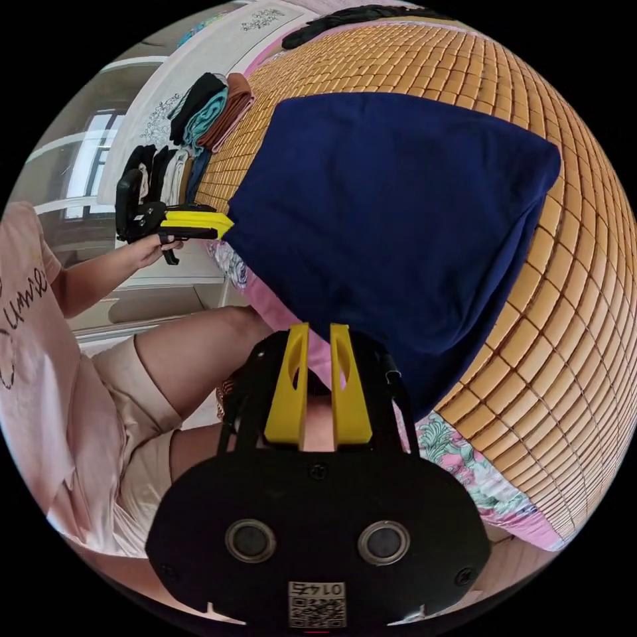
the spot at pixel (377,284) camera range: 17.3 cm.
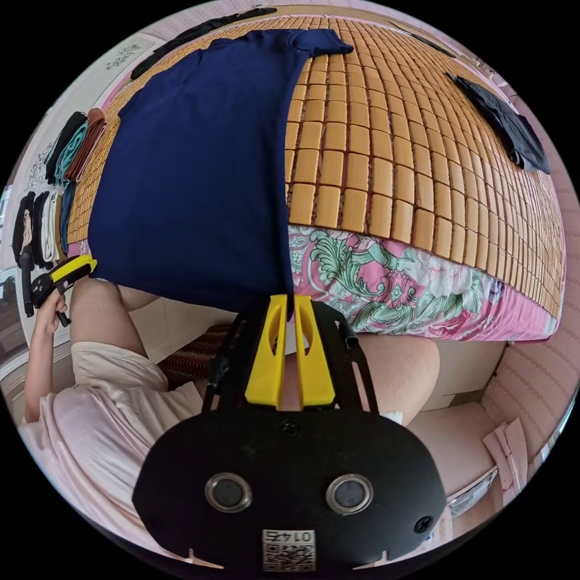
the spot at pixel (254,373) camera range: 6.7 cm.
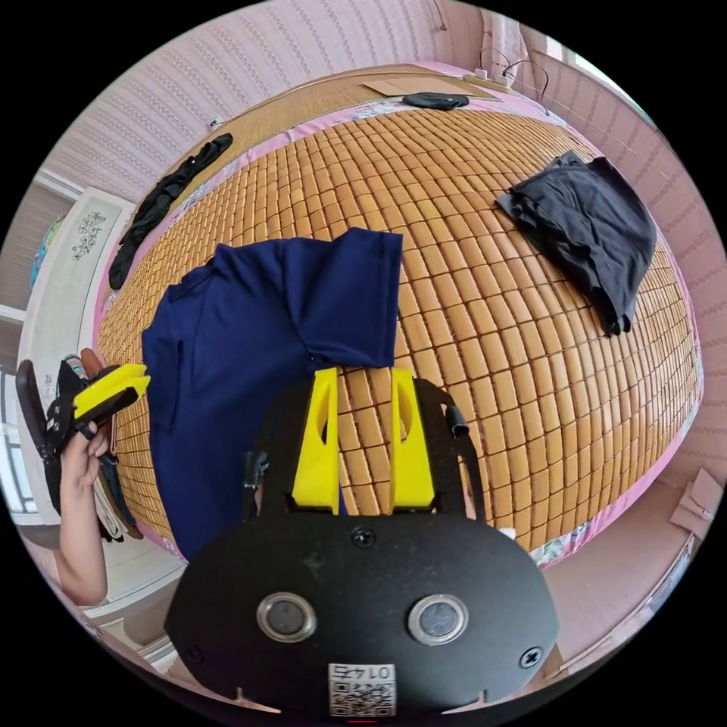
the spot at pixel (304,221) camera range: 24.3 cm.
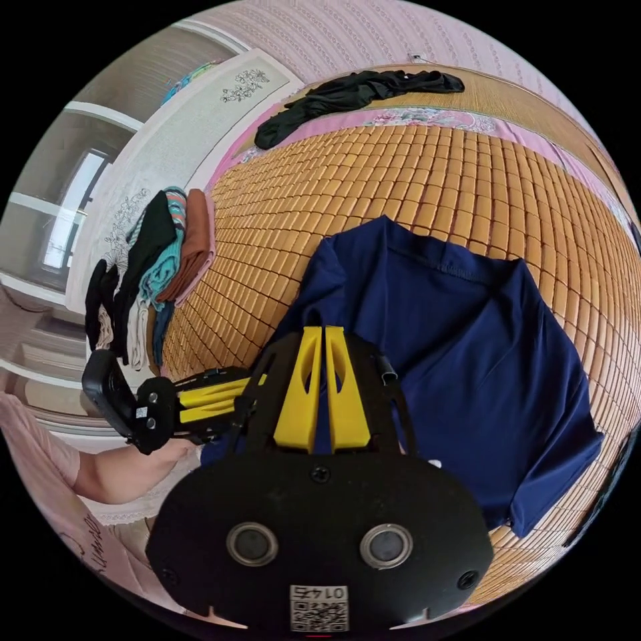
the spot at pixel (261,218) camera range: 33.7 cm.
